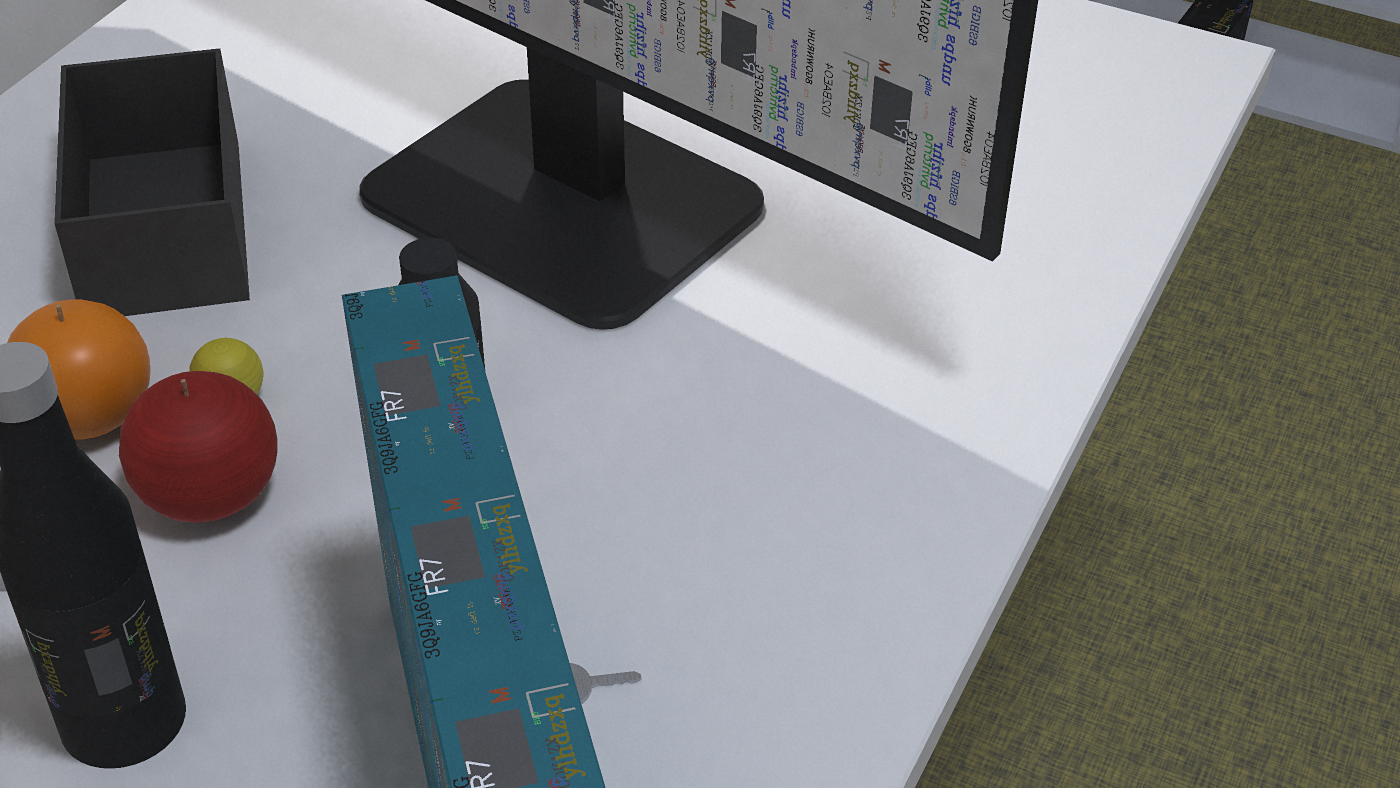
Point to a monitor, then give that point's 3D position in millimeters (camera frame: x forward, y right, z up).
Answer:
(739, 76), at (1060, 22, 174)

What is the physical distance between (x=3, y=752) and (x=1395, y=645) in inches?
60.33

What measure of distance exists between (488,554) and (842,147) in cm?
39.3

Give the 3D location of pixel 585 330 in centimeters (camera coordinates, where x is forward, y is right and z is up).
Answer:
(114.3, -6.8, 3.8)

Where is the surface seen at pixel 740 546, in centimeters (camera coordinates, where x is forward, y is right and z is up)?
(102.0, 2.1, -8.0)

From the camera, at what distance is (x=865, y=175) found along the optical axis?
1.042m

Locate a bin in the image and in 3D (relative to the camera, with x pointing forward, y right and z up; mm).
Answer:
[149,162], at (1253, -357, 150)

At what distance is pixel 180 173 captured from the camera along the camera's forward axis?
124.5cm

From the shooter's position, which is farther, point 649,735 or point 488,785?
point 649,735

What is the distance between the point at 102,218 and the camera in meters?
1.098

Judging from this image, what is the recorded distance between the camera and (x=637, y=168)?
4.075 ft

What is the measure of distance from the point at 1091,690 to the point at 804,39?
1.134 meters

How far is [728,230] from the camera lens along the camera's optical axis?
1197 mm

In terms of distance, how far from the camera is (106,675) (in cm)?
86.9

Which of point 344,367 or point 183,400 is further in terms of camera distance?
point 344,367

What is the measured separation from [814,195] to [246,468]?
42.6 centimetres

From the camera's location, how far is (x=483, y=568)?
732 millimetres

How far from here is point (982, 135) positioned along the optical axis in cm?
97.4

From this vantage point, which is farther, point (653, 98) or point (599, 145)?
point (599, 145)
